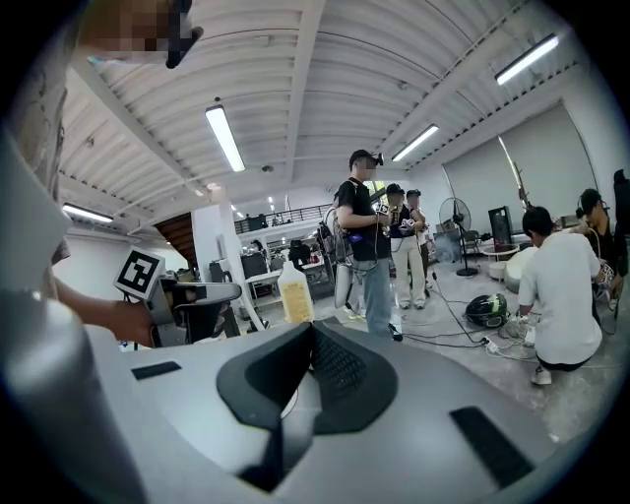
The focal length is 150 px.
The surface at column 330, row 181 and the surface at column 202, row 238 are 3.49 meters apart.
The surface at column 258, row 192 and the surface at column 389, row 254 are 3.09 meters apart.
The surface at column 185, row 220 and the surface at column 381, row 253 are 4.88 meters apart.
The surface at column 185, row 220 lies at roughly 3.36 meters from the camera.
